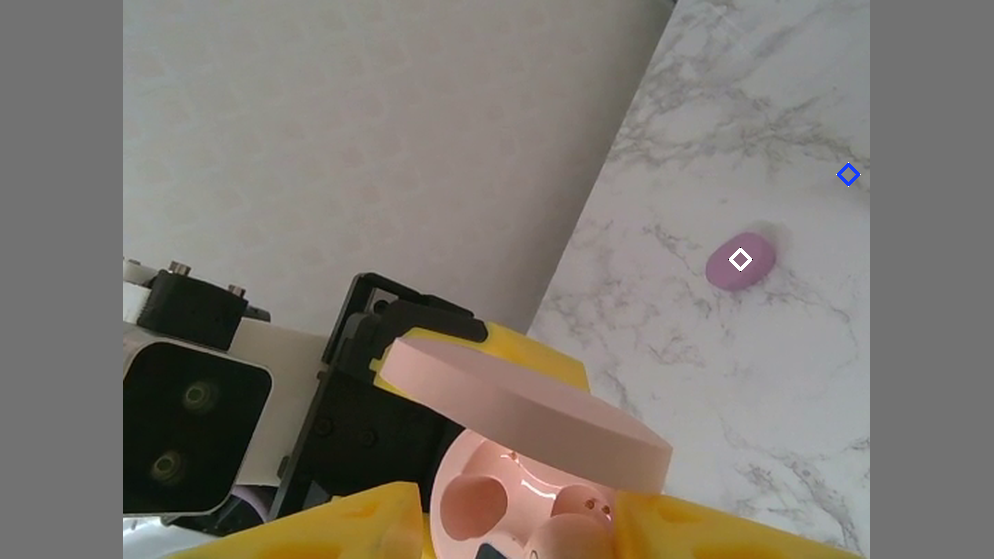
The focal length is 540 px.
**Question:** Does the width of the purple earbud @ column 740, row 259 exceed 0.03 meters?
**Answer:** Yes.

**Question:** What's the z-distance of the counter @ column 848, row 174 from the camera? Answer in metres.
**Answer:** Approx. 0.437 meters.

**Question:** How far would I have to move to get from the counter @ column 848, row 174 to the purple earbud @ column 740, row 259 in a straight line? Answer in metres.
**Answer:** Approx. 0.107 meters.

